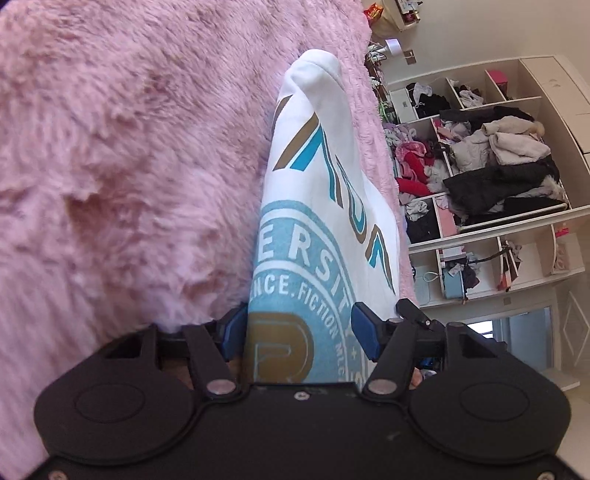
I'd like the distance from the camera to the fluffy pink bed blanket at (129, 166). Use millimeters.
87 mm
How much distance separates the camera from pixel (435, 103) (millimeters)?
2181 mm
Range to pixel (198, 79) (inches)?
4.9 in
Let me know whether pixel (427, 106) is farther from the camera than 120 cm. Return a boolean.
true
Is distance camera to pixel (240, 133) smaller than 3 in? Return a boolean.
false
